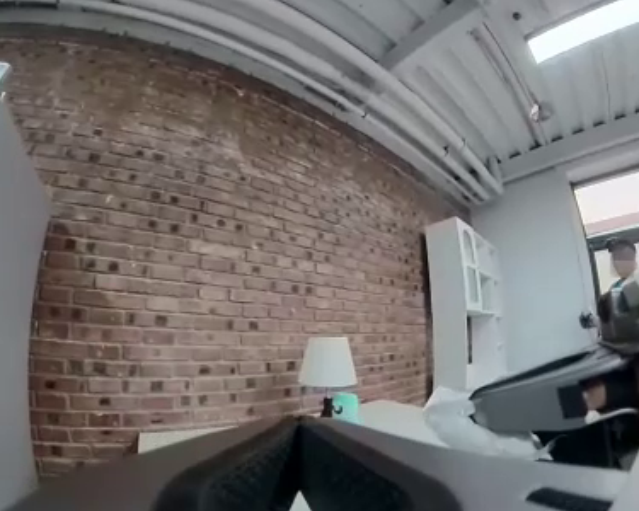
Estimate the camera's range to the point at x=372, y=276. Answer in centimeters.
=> Somewhere near 148.8 cm.
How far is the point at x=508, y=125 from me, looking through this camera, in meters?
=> Somewhere near 2.161 m.
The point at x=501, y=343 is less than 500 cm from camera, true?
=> Yep
